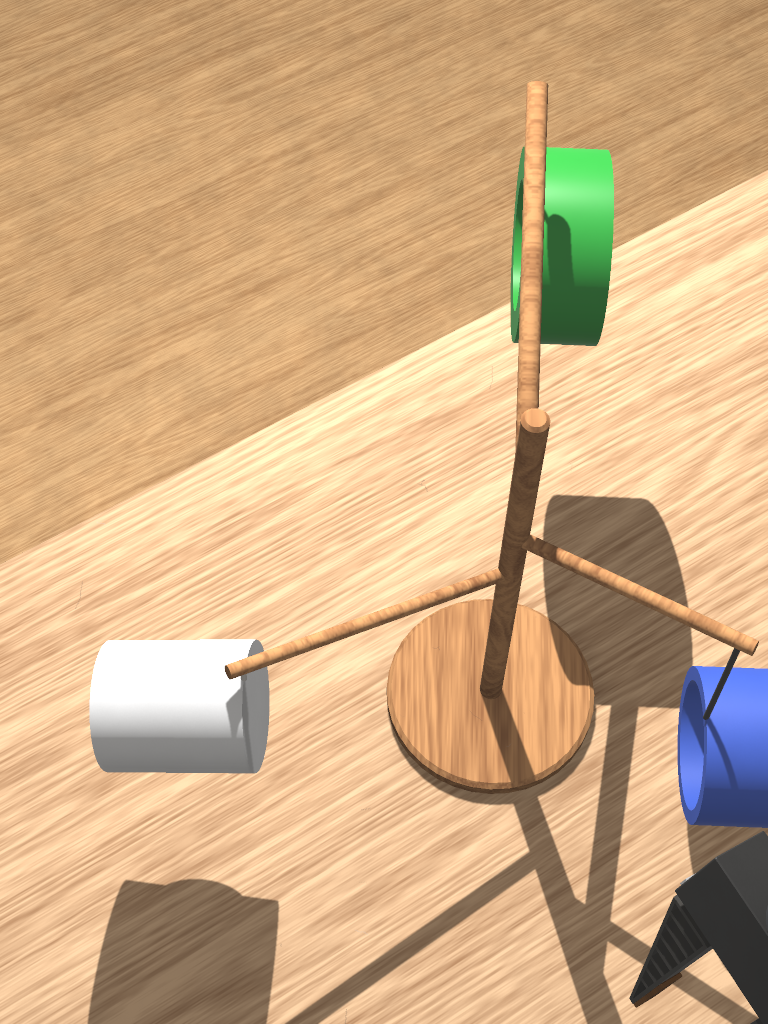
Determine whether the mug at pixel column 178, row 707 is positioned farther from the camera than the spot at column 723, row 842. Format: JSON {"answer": false}
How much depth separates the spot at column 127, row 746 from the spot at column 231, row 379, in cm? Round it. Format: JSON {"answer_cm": 122}
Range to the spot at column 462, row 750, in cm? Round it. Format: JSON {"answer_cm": 101}
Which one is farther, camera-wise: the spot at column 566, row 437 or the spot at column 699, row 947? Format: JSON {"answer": "spot at column 566, row 437"}
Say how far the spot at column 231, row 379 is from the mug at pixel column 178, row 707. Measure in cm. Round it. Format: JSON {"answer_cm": 127}
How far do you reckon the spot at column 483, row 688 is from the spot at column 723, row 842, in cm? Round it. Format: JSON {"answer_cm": 18}
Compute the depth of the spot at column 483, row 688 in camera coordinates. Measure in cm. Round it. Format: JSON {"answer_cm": 102}
